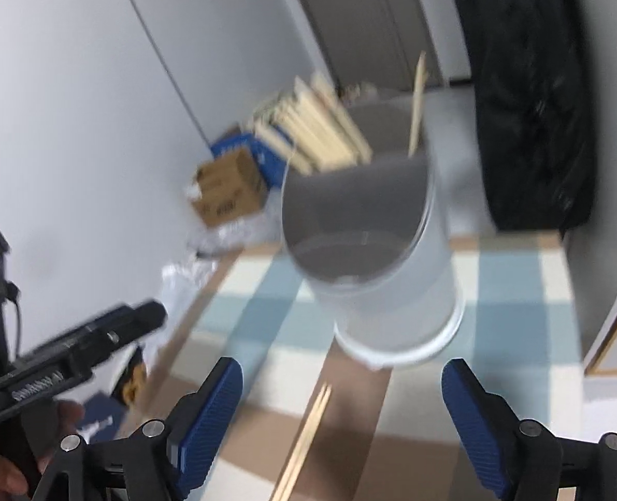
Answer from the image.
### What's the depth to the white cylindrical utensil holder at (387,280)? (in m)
About 0.172 meters.

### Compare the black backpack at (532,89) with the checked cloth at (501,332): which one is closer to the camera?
The checked cloth.

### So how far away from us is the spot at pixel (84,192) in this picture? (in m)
About 0.865 meters.

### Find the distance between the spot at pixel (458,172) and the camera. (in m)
About 1.124 meters.

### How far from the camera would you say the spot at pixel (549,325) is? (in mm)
About 194 millimeters.

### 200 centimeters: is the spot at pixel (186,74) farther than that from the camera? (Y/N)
N.

